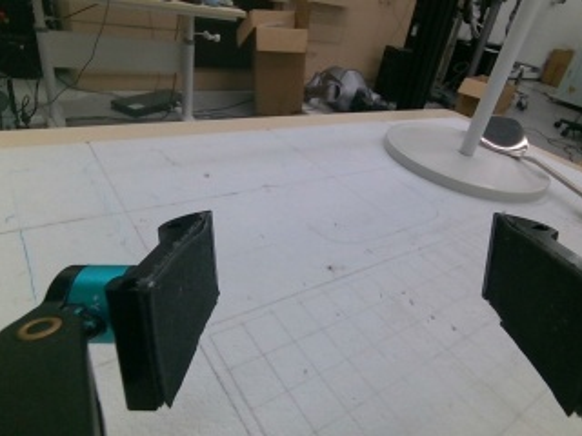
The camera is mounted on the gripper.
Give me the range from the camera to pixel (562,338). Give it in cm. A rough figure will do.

around 7 cm

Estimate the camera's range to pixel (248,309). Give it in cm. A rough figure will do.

around 23 cm

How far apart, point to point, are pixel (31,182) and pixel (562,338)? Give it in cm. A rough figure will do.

around 35 cm

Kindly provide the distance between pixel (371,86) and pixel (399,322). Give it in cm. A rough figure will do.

around 343 cm

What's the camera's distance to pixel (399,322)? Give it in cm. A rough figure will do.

around 24 cm

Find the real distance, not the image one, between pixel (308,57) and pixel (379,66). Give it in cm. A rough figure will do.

around 77 cm

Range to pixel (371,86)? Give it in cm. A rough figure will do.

around 339 cm

